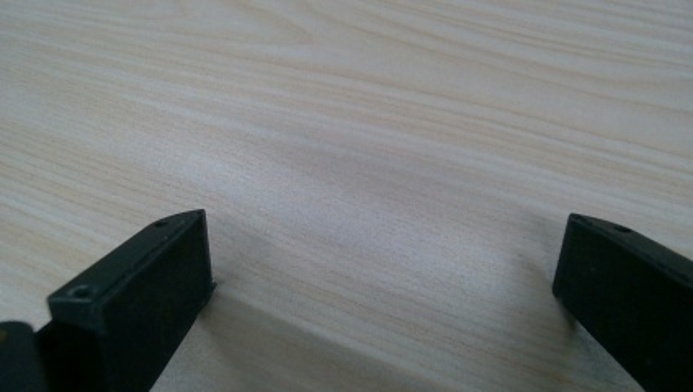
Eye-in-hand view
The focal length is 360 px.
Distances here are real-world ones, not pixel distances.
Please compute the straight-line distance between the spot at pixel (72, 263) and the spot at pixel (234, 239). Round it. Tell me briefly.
About 2 inches, straight-line.
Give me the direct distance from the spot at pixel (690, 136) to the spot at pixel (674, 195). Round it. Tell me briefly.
approx 1 inch
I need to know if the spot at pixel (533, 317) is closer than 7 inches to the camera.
Yes.
